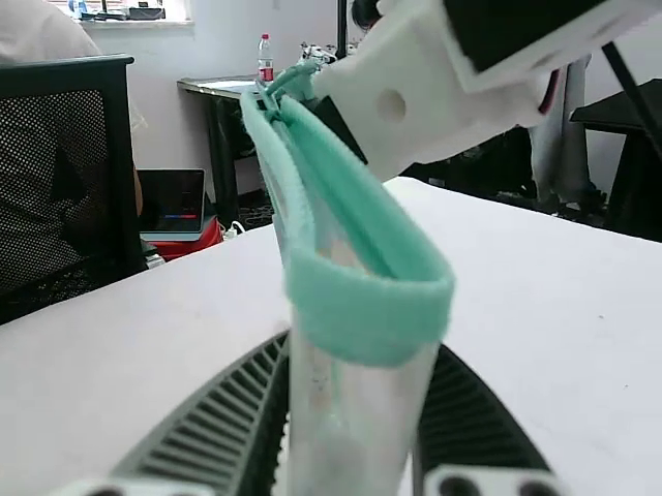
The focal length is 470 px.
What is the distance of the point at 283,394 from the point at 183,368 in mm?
296

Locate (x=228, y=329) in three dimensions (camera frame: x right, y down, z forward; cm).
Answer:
(-9.3, 7.4, 42.0)

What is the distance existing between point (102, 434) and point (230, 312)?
0.499ft

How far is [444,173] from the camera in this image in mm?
2015

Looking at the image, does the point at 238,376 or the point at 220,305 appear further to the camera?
the point at 220,305

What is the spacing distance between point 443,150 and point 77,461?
305mm

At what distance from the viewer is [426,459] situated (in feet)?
0.280

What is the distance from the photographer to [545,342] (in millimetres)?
399

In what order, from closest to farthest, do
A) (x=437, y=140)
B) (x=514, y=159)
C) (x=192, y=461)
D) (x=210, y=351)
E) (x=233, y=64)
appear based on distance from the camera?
(x=192, y=461) < (x=437, y=140) < (x=210, y=351) < (x=514, y=159) < (x=233, y=64)

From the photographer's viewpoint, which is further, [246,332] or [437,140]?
[246,332]

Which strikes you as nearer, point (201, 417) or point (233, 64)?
point (201, 417)

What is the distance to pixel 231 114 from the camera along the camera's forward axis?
2.440m

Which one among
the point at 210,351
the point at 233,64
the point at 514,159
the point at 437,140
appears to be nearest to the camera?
the point at 437,140

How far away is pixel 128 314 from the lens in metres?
0.449

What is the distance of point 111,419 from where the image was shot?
332 millimetres

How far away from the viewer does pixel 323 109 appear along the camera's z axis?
146 millimetres

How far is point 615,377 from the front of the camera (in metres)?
0.356

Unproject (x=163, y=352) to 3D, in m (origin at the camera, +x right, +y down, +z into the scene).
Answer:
(-0.141, 0.089, 0.394)

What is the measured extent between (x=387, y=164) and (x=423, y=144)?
14 mm

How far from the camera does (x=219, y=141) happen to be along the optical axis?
2461 millimetres

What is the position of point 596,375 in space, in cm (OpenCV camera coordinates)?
(20.3, 9.9, 36.0)

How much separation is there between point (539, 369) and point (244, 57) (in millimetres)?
2745
